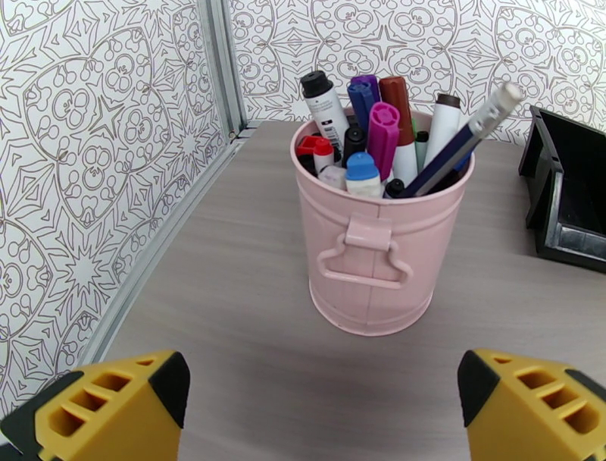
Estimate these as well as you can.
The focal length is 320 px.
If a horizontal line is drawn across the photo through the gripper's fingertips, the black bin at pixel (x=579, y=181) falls above it.
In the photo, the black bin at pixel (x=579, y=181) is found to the right of the gripper.
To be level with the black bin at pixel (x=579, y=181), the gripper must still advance 22 centimetres.
